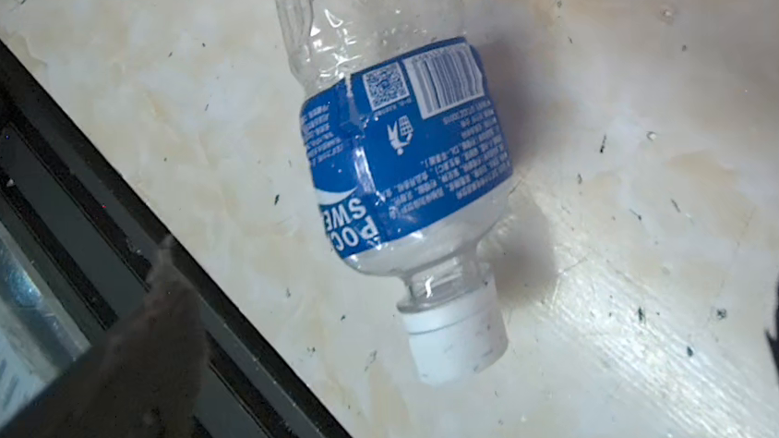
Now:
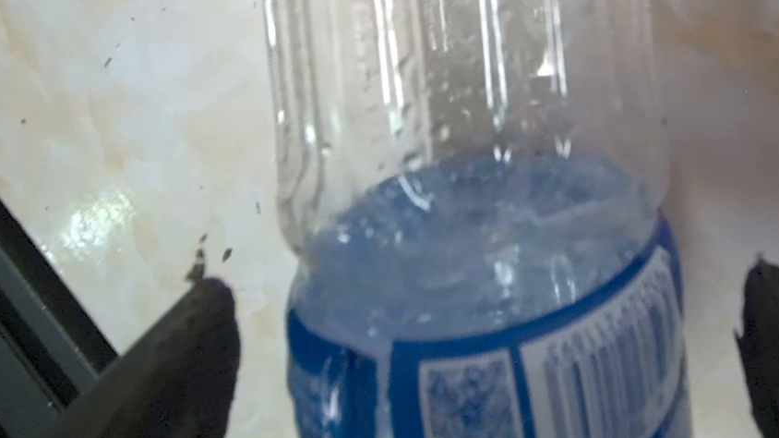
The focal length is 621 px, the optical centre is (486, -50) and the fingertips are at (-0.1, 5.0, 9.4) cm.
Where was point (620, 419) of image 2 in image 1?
[450, 88]
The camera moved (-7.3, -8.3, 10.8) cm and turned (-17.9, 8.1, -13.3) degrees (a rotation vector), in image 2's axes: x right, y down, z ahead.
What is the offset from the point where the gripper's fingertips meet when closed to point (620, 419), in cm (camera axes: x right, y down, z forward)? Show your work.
In image 1: (450, 88)
Lens distortion: small
Without the rotation = (450, 88) rotated by (17.9, -8.1, 13.3) degrees = (354, -129)
Disparity in y = -129 - 419 = -548 px
Pixels from centre = -129 - (-50) = -79 px
Depth = (focal length * move down - pixels from centre * move ahead) / disparity = (621 * (-8.3) - (-79) * 10.8) / (-548) = (-5154.3 - (-853.2)) / (-548) = -4301.1 / (-548) = 7.8 cm
Right of the camera ~ 1.7 cm
Down from the camera ~ 5.6 cm
From the fingertips = (right, down, depth) - fingertips = (1.7, 5.6, 7.8) - (-0.1, 5.0, 9.4) = (1.8, 0.6, -1.6) cm
Between the fingers? yes
